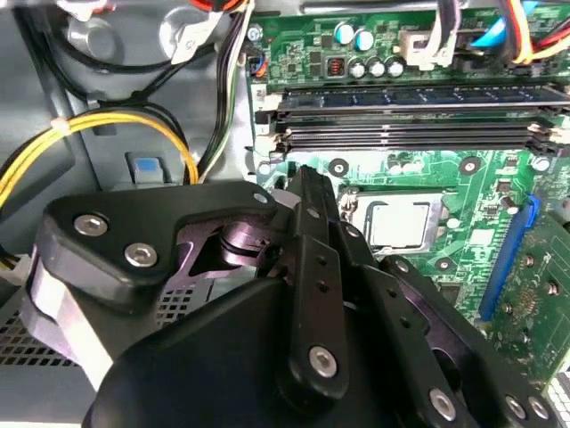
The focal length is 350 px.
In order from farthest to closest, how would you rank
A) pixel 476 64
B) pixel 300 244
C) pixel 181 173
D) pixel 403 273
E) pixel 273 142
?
1. pixel 181 173
2. pixel 273 142
3. pixel 476 64
4. pixel 403 273
5. pixel 300 244

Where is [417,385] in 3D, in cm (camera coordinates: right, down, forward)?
(2.5, 3.3, 6.7)

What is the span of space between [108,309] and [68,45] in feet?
0.596

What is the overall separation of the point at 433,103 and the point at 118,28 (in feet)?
0.532

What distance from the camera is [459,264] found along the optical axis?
0.793 ft

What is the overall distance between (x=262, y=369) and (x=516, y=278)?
215mm

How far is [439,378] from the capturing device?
0.072m

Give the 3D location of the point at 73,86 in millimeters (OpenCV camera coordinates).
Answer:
(-120, -72, 199)

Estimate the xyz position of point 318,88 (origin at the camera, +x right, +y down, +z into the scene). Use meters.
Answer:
(0.017, -0.062, 0.176)

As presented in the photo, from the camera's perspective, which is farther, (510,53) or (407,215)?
(407,215)

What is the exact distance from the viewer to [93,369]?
0.215 feet

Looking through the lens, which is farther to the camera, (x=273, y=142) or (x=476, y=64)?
(x=273, y=142)

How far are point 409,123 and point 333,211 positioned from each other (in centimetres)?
8.3

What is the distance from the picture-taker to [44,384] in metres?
0.114

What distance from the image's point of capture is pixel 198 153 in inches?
8.54

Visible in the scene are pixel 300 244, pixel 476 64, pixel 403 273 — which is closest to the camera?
pixel 300 244

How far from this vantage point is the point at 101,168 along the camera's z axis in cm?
22.8

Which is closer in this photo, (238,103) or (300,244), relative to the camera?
(300,244)

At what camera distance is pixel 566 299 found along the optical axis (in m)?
0.176

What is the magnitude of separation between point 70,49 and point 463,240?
260 millimetres

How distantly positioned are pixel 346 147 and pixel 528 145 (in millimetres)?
96

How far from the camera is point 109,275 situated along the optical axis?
0.065 meters

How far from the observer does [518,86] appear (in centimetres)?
16.9
